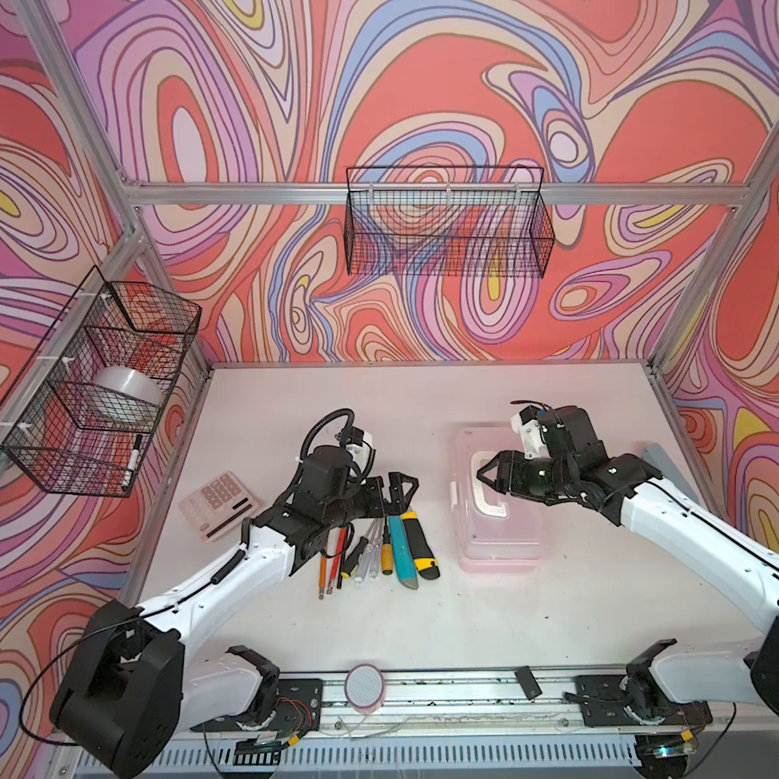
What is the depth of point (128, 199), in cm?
90.9
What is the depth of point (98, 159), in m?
0.847
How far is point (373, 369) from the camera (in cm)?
127.0
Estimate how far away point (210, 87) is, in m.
0.806
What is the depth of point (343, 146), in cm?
88.7
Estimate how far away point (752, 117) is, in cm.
84.1
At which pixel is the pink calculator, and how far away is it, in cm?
(219, 504), 95.2 cm
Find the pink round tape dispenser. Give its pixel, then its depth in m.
(365, 689), 0.715 m
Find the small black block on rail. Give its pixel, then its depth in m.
(531, 689), 0.761 m
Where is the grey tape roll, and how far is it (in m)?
(123, 381), 0.755 m
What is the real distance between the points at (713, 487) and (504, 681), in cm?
65.0
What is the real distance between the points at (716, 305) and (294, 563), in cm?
103.4
